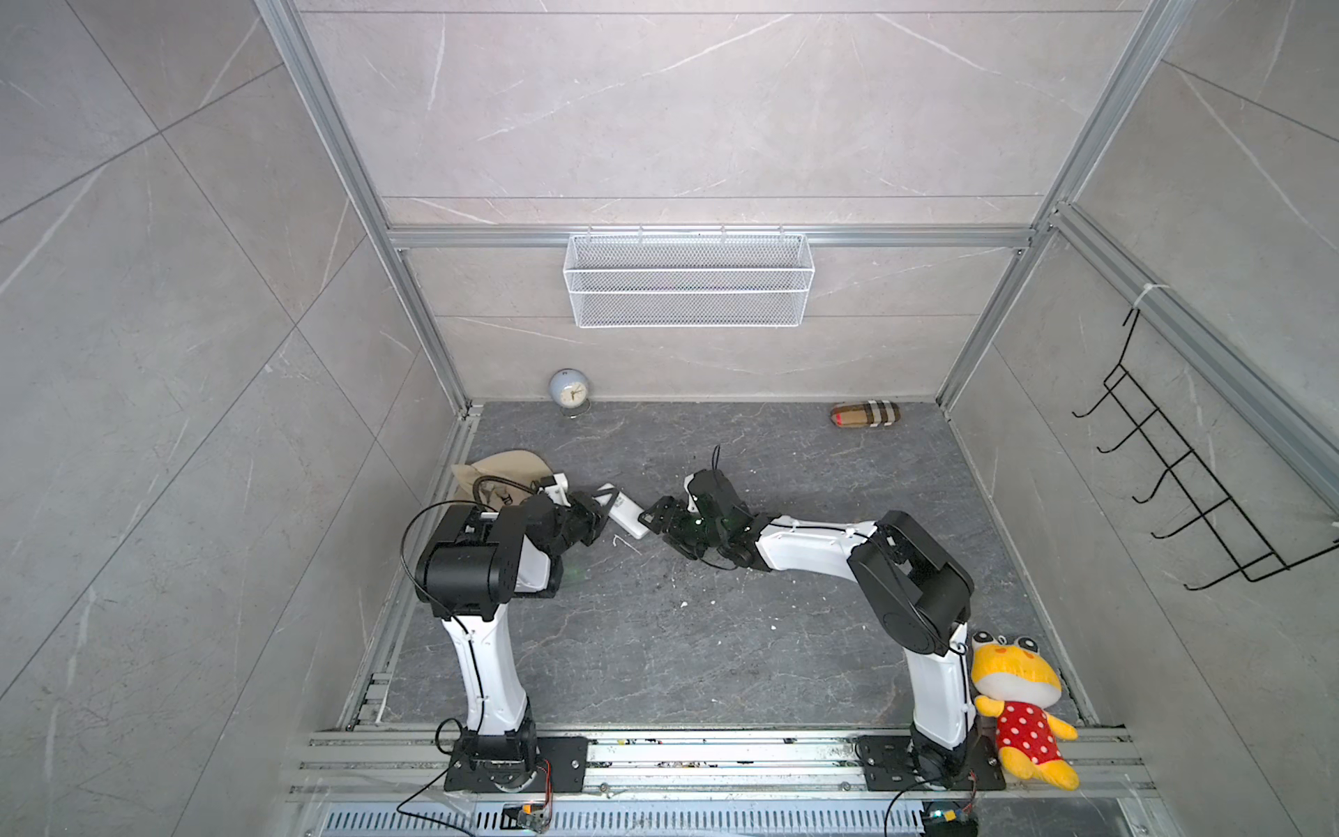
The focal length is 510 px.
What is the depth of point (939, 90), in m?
0.77
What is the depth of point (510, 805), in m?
0.73
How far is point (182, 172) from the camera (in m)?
0.57
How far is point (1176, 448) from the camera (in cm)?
70.8
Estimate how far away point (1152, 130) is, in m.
0.74
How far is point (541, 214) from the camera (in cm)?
91.6
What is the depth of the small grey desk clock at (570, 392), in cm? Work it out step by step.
Opposite edges: (561, 367), (578, 417)
Physical span ≈ 12.5 cm
Apparent span = √((578 − 561)² + (417 − 367)²) = 53 px
Depth = focal length × physical span / apparent span = 510 × 12.5 / 53 = 120.3 cm
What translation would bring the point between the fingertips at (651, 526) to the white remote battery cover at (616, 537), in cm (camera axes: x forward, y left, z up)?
5.7, 7.2, -3.0
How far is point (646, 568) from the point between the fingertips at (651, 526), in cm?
8.3
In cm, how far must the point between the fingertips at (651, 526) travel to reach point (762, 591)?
23.5
